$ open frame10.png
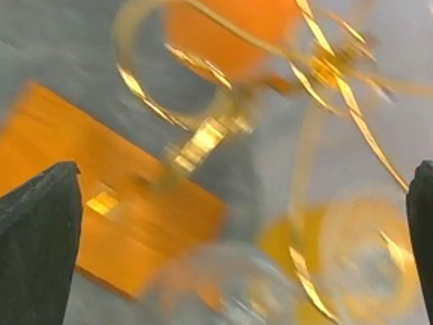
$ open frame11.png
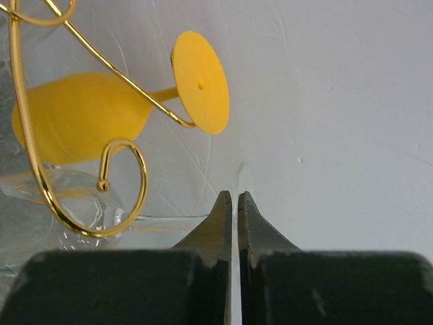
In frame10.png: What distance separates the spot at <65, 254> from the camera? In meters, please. The camera sees the spot at <65, 254> at a depth of 0.139 m.
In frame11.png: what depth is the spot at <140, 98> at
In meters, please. Measured from the camera, the spot at <140, 98> is 0.245 m away.
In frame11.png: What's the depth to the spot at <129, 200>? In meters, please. In camera coordinates, the spot at <129, 200> has a depth of 0.456 m.
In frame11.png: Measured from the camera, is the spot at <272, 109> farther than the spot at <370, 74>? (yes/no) Yes.
